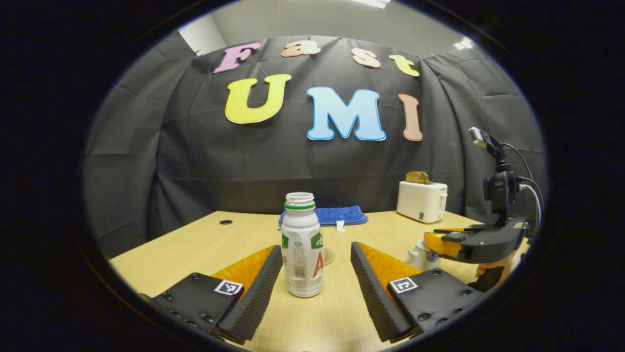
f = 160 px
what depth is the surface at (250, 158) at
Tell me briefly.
Somewhere near 67 centimeters.

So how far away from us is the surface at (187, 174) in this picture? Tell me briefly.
66 centimeters from the camera.

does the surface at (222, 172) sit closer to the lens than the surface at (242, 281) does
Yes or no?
No.

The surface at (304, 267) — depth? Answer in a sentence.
It's 19 centimeters away.

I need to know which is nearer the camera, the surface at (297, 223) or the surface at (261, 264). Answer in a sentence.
The nearer one is the surface at (261, 264).

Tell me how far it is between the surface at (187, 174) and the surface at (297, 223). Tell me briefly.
83 centimeters

